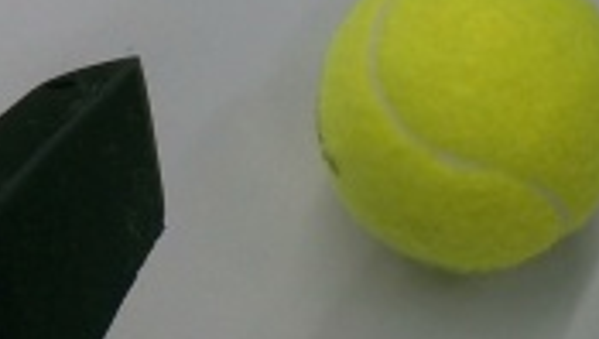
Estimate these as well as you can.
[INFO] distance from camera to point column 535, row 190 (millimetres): 131
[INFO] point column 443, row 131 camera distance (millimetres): 130
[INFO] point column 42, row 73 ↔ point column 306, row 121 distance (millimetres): 71
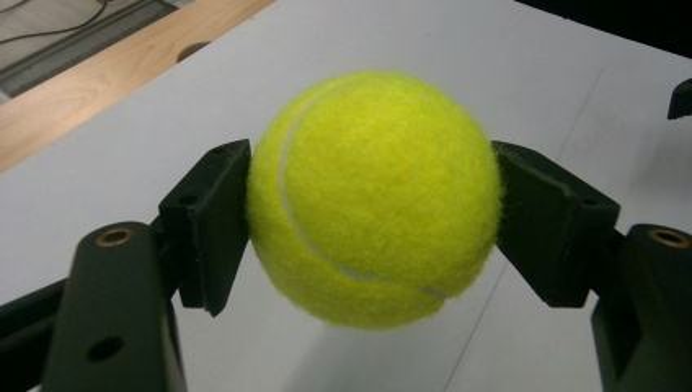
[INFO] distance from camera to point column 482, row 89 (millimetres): 297
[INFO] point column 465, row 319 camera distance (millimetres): 192
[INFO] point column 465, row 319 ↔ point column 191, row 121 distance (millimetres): 231
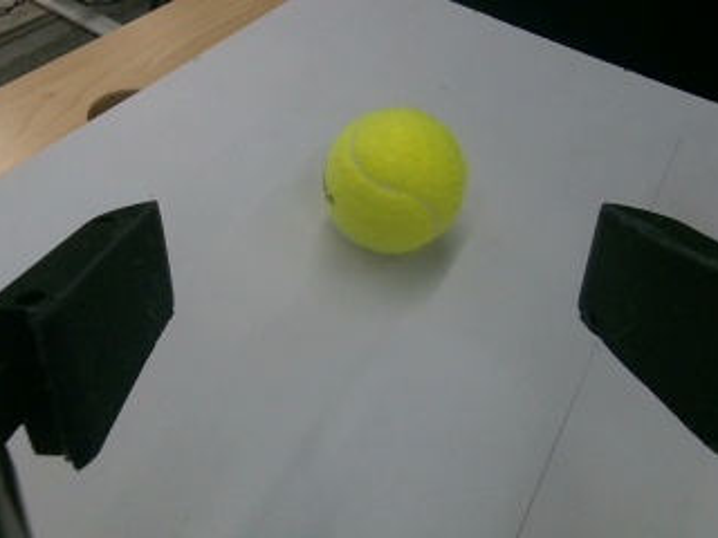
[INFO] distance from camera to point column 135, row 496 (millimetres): 171
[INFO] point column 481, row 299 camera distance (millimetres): 237
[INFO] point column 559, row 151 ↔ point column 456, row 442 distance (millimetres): 203
